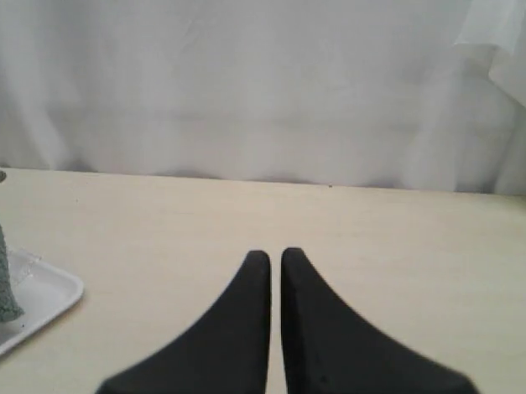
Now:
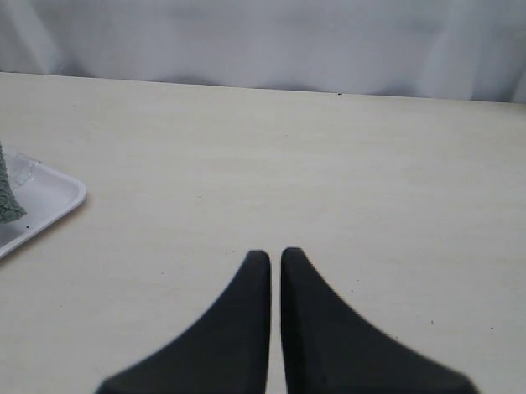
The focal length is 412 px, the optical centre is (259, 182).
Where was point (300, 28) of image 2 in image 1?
[291, 128]
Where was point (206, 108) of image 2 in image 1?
[204, 201]
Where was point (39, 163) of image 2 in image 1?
[40, 259]
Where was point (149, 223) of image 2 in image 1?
[145, 320]
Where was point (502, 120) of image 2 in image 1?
[486, 210]
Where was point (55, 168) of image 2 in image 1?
[55, 263]
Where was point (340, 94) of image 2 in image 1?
[330, 186]
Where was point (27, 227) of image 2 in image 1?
[23, 326]
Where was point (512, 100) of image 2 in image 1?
[493, 191]
